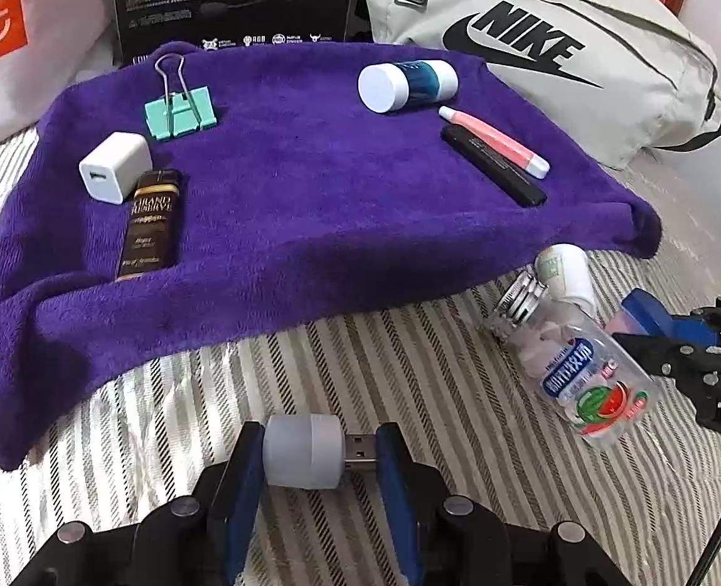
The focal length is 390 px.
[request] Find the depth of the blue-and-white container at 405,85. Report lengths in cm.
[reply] It's 23 centimetres away.
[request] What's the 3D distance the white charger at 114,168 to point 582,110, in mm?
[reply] About 359 millimetres, straight-line.
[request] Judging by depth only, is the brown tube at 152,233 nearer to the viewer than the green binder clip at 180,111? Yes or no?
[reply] yes
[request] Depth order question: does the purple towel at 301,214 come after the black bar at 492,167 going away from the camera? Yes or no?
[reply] no
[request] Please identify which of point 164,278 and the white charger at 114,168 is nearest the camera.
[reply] Point 164,278 is in front.
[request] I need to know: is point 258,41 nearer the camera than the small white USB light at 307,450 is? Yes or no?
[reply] no
